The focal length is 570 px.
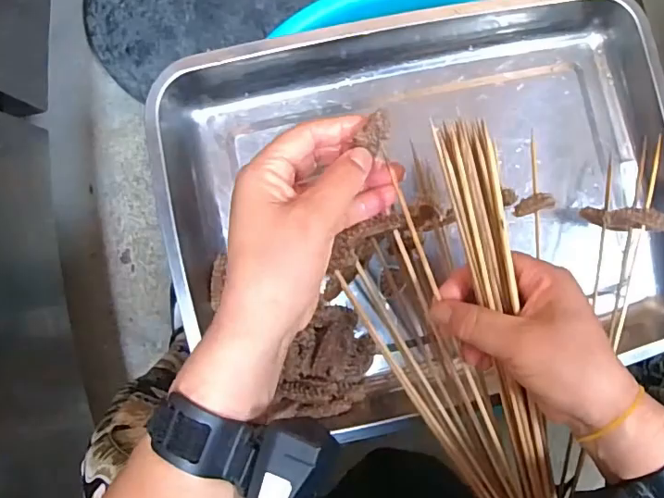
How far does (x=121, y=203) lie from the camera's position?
79.3 cm

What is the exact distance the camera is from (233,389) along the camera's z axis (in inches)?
10.87

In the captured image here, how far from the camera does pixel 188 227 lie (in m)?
0.407

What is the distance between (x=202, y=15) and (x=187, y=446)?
0.625 metres

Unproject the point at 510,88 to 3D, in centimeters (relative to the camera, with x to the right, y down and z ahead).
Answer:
(14.1, -12.7, 42.4)

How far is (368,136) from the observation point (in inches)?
12.41

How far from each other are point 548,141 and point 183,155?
0.284 metres

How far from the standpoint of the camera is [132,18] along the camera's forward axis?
731 mm

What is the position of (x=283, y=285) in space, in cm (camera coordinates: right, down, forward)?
(-2.4, 1.8, 27.8)

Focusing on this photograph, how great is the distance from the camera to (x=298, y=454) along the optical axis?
264mm

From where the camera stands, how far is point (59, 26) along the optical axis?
0.773m

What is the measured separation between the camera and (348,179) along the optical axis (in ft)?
0.986

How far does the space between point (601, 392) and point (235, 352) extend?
18.3 cm

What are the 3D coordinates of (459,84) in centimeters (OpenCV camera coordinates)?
(9.9, -12.9, 42.6)

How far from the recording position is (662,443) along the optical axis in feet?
0.834
